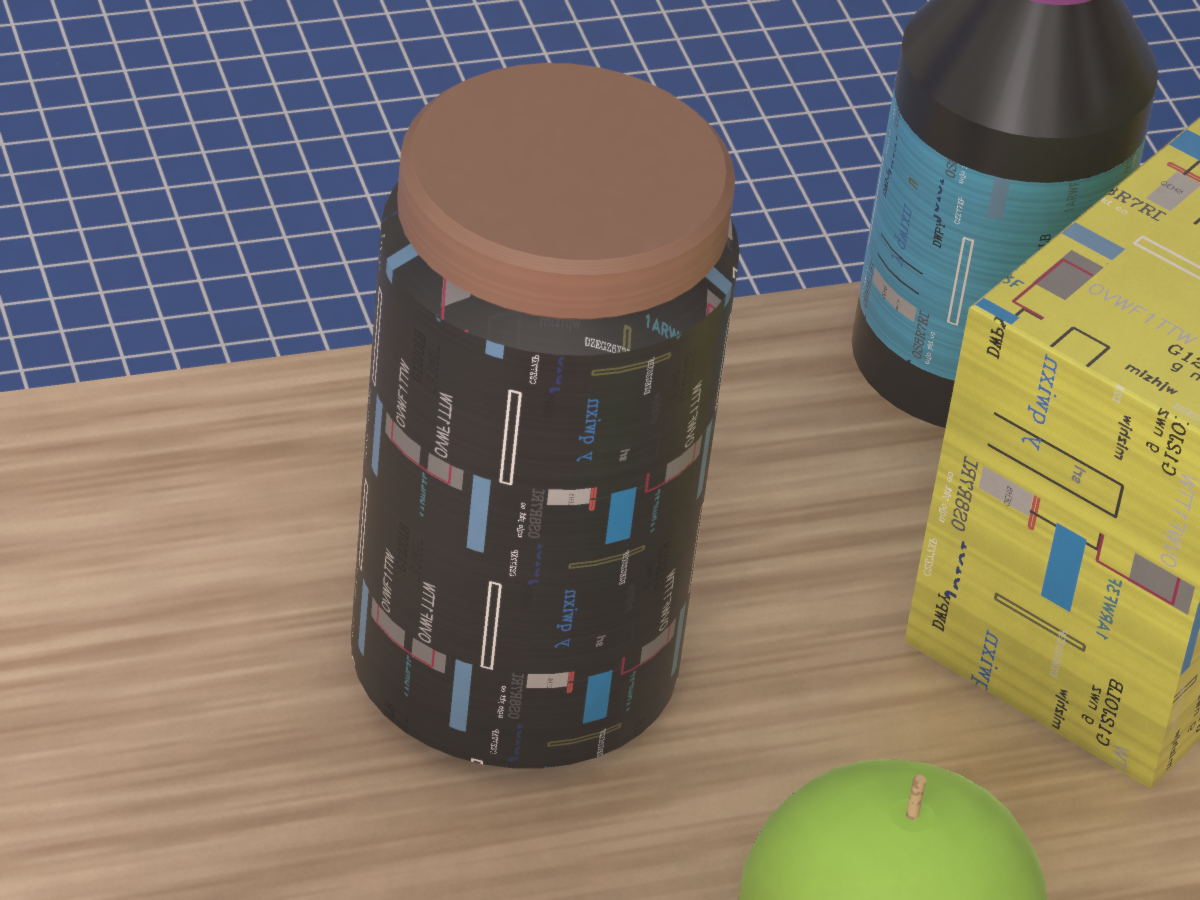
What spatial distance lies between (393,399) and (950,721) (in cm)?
15.7

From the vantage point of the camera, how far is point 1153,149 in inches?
84.34

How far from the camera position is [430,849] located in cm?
89.6

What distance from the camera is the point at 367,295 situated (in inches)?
78.88

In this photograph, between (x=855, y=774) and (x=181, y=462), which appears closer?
(x=855, y=774)

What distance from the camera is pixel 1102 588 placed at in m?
0.905

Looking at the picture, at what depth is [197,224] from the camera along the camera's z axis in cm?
203.1

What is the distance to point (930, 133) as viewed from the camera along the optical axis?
37.91 inches

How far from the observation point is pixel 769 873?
0.841 m

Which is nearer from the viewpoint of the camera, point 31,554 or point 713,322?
point 713,322

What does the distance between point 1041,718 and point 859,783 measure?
104 millimetres

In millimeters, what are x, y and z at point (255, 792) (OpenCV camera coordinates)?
(-73, 72, 903)

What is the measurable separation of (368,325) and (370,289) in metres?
0.026

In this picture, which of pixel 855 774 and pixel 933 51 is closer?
pixel 855 774

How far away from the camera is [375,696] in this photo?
91.5 cm

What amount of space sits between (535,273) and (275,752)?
146 millimetres

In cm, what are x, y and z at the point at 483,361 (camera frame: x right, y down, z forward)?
(-2.3, -1.7, 83.4)

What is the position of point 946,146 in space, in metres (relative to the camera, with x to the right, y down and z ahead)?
(0.078, -0.068, 0.961)

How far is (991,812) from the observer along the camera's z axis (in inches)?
33.26

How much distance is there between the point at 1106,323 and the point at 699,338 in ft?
0.315

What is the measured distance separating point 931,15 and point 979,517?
0.123 meters
